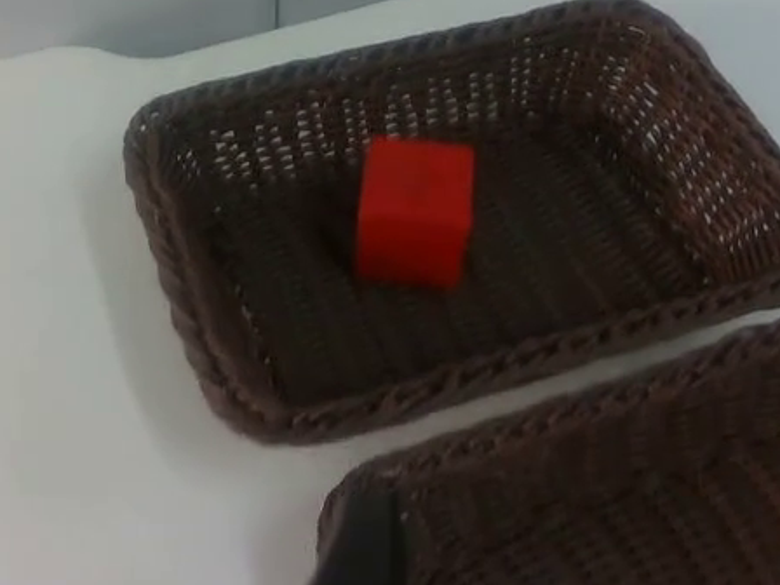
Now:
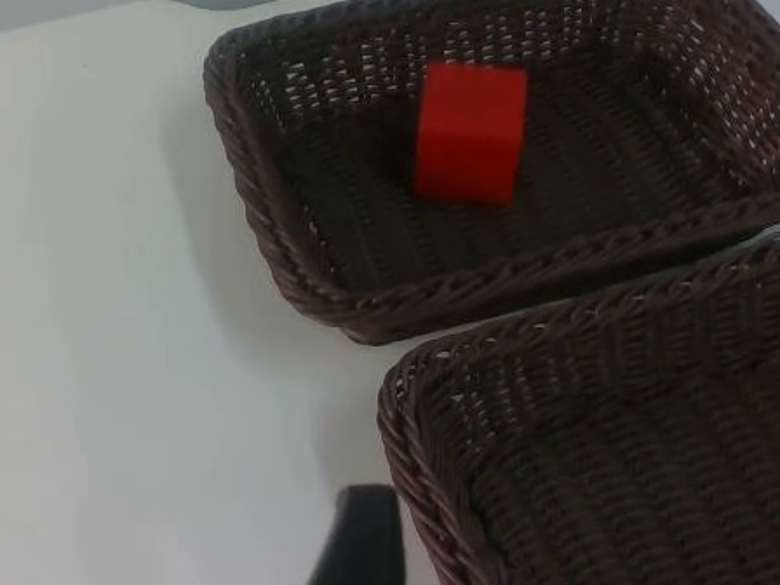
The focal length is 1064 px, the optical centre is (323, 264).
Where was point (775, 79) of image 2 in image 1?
[733, 152]
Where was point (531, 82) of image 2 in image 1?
[478, 152]
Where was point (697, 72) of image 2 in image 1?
[650, 137]
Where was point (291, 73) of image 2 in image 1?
[221, 143]
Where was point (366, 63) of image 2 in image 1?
[302, 129]
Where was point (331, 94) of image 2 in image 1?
[265, 162]
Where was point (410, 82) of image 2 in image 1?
[349, 148]
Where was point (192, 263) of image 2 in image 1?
[115, 352]
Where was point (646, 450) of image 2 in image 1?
[604, 563]
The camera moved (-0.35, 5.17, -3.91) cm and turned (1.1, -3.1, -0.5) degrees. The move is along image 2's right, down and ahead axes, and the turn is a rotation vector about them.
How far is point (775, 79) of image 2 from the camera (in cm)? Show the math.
Match in image 1: (733, 152)
Lens distortion: small
With the camera's turn undone = (733, 152) rotated by (-1.1, 3.1, 0.5) degrees = (801, 174)
Disparity in y = 174 - 79 = 95 px
Pixels from centre = 174 - 264 = -90 px
Depth = (focal length * move down - pixels from centre * move ahead) / disparity = (1064 * 5.17 - (-90) * (-3.91)) / 95 = (5500.88 - 351.9) / 95 = 5148.98 / 95 = 54.2 cm
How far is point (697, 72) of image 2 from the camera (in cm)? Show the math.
Match in image 1: (650, 137)
Lens distortion: small
With the camera's turn undone = (650, 137) rotated by (-1.1, 3.1, 0.5) degrees = (714, 159)
Disparity in y = 159 - 72 = 87 px
Pixels from centre = 159 - 264 = -105 px
Depth = (focal length * move down - pixels from centre * move ahead) / disparity = (1064 * 5.17 - (-105) * (-3.91)) / 87 = (5500.88 - 410.55) / 87 = 5090.33 / 87 = 58.5 cm
